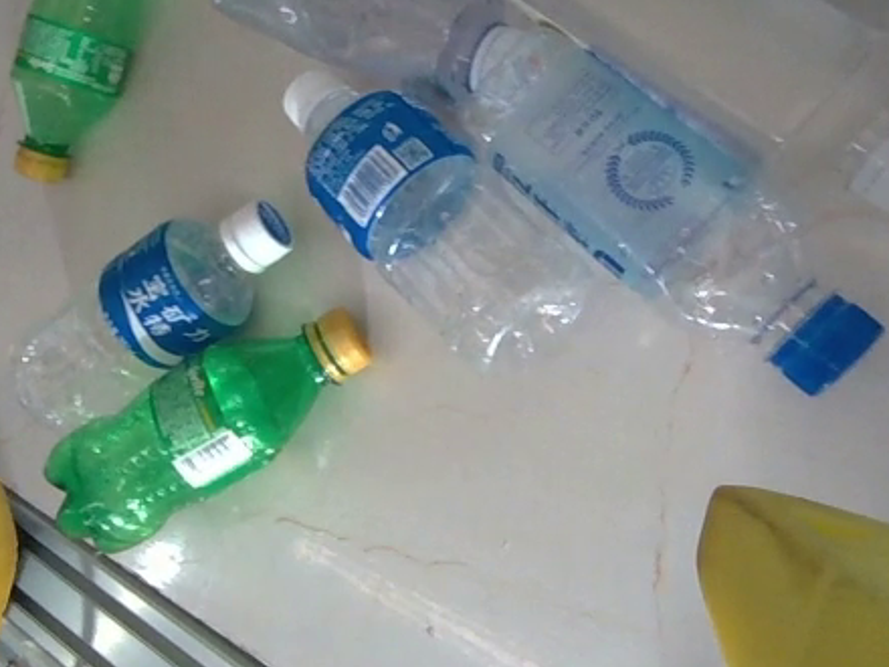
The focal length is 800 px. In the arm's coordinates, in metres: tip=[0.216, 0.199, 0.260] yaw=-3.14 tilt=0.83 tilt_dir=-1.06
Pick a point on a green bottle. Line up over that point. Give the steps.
Green bottle: at (217, 419)
Where the gripper would land: (654, 459)
Offset right in the picture ≈ -0.170 m
Offset up in the picture ≈ 0.014 m
Picture right, in the arm's axes = (cos(yaw), sin(yaw)) = (cos(-3.14), sin(-3.14)) = (-1.000, -0.002)
Picture up, in the arm's axes = (-sin(yaw), cos(yaw)) = (0.002, -1.000)
Move = offset right * picture right + offset up * picture up = -0.170 * (-1.000, -0.002) + 0.014 * (0.002, -1.000) = (0.170, -0.014) m
Target = tip + move = (0.216, 0.199) + (0.170, -0.014) = (0.386, 0.185) m
Length of the move = sqrt(0.170^2 + (-0.014)^2) = 0.171 m
Already lined up (within 0.02 m)? 0.171 >= 0.02, so no
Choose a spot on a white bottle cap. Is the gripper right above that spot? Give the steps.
White bottle cap: at (253, 233)
Where the gripper would land: (654, 459)
Offset right in the picture ≈ -0.159 m
Offset up in the picture ≈ 0.097 m
Picture right, in the arm's axes = (cos(yaw), sin(yaw)) = (cos(-3.14), sin(-3.14)) = (-1.000, -0.002)
Picture up, in the arm's axes = (-sin(yaw), cos(yaw)) = (0.002, -1.000)
Move = offset right * picture right + offset up * picture up = -0.159 * (-1.000, -0.002) + 0.097 * (0.002, -1.000) = (0.159, -0.097) m
Target = tip + move = (0.216, 0.199) + (0.159, -0.097) = (0.375, 0.102) m
Length of the move = sqrt(0.159^2 + (-0.097)^2) = 0.186 m
Lined up (within 0.02 m)? 0.186 >= 0.02, so no
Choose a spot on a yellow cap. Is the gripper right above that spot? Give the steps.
Yellow cap: at (338, 340)
Where the gripper would land: (654, 459)
Offset right in the picture ≈ -0.125 m
Offset up in the picture ≈ 0.048 m
Picture right, in the arm's axes = (cos(yaw), sin(yaw)) = (cos(-3.14), sin(-3.14)) = (-1.000, -0.002)
Picture up, in the arm's axes = (-sin(yaw), cos(yaw)) = (0.002, -1.000)
Move = offset right * picture right + offset up * picture up = -0.125 * (-1.000, -0.002) + 0.048 * (0.002, -1.000) = (0.125, -0.048) m
Target = tip + move = (0.216, 0.199) + (0.125, -0.048) = (0.341, 0.151) m
Length of the move = sqrt(0.125^2 + (-0.048)^2) = 0.134 m
Lined up (within 0.02 m)? 0.134 >= 0.02, so no
